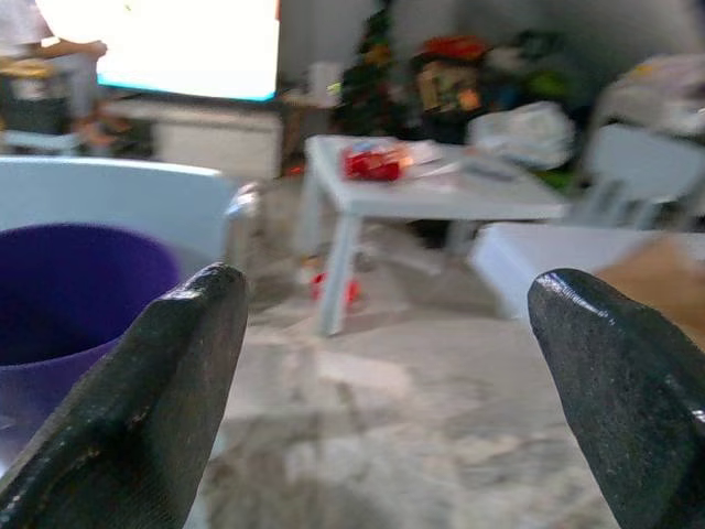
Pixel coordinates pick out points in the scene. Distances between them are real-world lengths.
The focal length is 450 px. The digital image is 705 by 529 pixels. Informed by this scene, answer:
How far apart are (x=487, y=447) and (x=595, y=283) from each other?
3.753ft

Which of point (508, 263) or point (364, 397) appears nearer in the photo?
point (508, 263)

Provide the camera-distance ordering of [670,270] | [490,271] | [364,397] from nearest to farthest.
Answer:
[670,270] < [490,271] < [364,397]

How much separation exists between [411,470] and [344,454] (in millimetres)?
156

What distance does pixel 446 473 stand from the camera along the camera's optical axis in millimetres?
1022

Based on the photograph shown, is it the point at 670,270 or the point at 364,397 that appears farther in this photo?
the point at 364,397

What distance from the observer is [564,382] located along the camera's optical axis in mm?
88

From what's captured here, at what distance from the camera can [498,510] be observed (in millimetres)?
963

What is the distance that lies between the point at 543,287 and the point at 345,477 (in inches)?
39.52

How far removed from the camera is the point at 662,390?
6.1cm

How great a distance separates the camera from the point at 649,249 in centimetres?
37.2

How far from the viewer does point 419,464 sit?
40.57 inches

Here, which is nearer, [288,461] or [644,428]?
[644,428]

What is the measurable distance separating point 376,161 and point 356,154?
58 mm

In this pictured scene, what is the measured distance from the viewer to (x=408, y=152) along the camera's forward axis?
1.256 m

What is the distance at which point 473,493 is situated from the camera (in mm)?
989

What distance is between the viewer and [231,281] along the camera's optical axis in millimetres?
92

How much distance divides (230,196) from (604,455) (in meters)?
0.754

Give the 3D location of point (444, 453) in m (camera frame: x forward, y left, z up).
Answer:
(1.062, -0.219, -0.466)

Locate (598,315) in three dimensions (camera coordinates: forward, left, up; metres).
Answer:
(0.076, -0.042, -0.010)

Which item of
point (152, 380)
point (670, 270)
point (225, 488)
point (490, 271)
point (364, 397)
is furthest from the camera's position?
point (364, 397)

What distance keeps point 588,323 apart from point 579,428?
0.80 inches

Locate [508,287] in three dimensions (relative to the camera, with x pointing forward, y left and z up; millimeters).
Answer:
(435, -151, -28)
